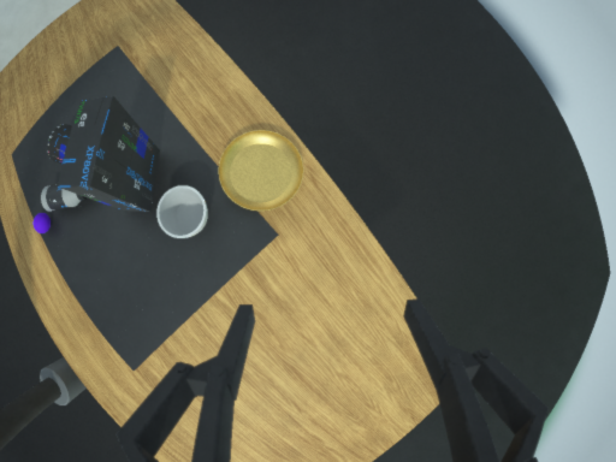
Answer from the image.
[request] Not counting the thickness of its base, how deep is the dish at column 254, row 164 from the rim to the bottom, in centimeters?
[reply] 2cm
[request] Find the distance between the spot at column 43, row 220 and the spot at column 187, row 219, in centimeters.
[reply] 30cm
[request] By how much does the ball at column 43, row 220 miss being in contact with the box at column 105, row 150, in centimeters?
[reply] 18cm
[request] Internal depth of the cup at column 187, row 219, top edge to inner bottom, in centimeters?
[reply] 5cm
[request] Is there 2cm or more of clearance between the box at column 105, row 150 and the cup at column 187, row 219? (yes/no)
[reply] yes
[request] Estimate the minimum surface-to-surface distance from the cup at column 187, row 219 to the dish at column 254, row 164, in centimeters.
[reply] 3cm
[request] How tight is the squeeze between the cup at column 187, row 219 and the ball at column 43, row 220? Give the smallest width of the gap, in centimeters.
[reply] 27cm
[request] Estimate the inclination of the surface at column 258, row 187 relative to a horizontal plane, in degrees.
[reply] 0°
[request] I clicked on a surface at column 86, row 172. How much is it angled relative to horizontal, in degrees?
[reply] 1°
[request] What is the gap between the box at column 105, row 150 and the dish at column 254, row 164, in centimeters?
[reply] 12cm
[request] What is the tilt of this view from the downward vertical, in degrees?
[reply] 12°
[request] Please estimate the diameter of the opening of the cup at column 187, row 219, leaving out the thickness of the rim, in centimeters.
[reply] 7cm
